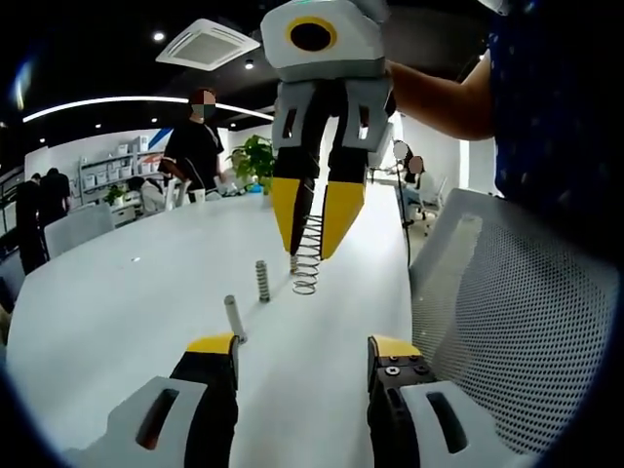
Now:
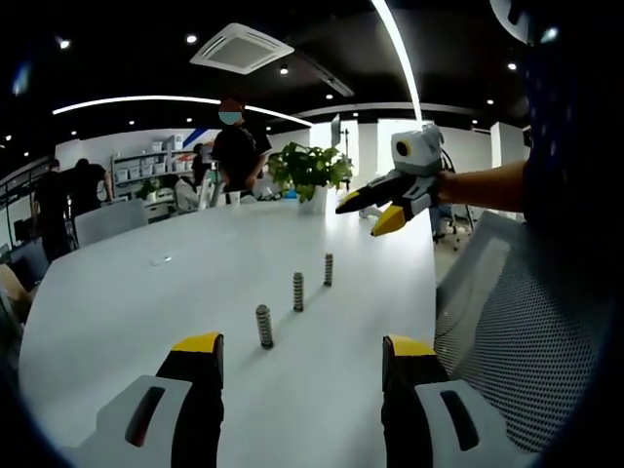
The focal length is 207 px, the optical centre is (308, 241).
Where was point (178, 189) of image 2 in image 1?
[144, 191]
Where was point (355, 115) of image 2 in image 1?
hidden
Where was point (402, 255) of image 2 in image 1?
[370, 240]
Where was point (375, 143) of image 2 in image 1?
hidden
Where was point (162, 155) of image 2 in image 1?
[128, 158]
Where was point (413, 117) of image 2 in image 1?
hidden
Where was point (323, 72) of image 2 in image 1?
hidden
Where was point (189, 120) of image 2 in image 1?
[154, 120]
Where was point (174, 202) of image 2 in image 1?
[140, 205]
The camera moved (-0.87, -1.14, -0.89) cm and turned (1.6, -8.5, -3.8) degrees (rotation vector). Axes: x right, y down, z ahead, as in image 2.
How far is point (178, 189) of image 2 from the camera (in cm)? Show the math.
Match in image 1: (144, 191)
Lens distortion: too large to triangulate
Estimated depth ≈ 220.4 cm
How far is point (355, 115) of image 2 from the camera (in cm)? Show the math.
Match in image 1: hidden, so can't triangulate
Estimated depth ≈ 483.5 cm
